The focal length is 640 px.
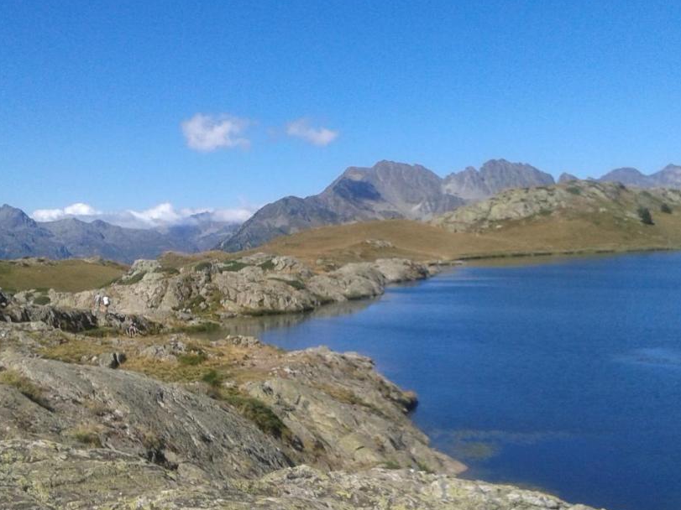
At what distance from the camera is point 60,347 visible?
37219mm

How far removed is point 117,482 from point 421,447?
30.6 metres

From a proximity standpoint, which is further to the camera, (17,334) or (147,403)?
(17,334)

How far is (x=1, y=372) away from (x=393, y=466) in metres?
18.2

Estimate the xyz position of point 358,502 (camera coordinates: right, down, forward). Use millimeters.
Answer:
(272, 3828, 9826)

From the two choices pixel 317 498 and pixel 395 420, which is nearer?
pixel 317 498

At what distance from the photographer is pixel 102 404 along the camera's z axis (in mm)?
18836

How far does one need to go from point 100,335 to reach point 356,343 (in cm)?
3422

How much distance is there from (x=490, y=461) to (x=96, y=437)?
26872 millimetres

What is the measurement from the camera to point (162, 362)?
3751 centimetres

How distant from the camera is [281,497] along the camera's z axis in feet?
27.3

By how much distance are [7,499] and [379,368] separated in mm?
55968

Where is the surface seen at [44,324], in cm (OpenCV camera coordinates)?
(-2149, 506, 4667)

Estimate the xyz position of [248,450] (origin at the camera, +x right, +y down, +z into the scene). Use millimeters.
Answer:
(-3140, 6717, 21957)

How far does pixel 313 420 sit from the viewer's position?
34.1 meters

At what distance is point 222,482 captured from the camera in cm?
947

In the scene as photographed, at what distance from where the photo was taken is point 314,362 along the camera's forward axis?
46.8 metres

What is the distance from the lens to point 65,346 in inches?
1490

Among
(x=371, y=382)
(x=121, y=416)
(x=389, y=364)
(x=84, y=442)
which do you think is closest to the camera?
(x=84, y=442)

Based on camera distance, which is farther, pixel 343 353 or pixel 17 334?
pixel 343 353

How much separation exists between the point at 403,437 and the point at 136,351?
17296 mm

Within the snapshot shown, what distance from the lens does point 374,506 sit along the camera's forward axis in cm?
985

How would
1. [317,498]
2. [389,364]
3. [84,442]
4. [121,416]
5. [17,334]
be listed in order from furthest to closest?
[389,364]
[17,334]
[121,416]
[84,442]
[317,498]
